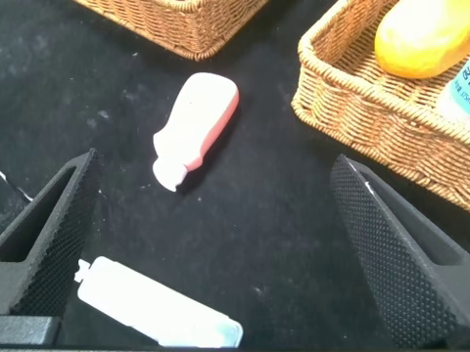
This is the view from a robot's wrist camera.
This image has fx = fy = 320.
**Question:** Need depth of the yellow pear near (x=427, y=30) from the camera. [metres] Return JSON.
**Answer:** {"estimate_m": 0.238}

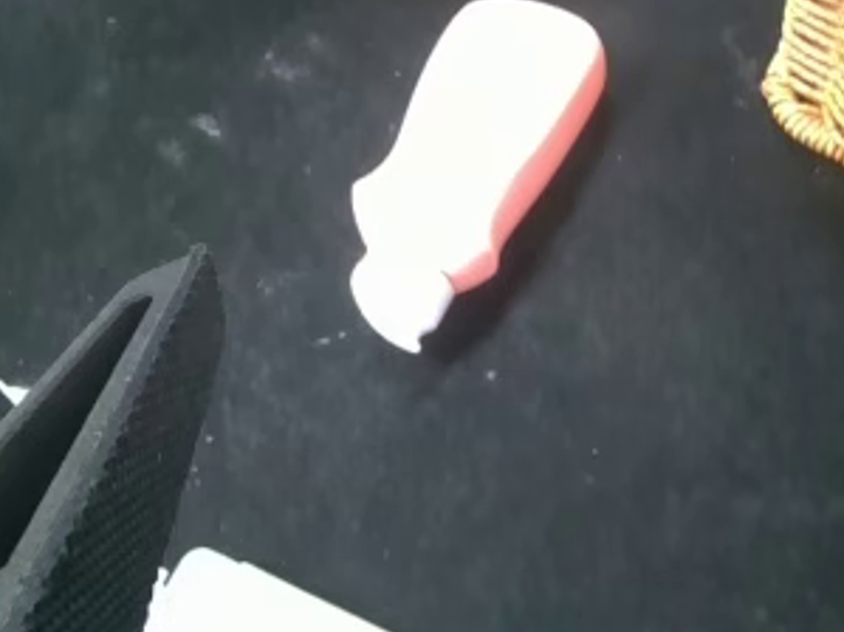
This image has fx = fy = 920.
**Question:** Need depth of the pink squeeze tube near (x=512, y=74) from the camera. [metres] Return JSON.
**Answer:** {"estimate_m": 0.280}

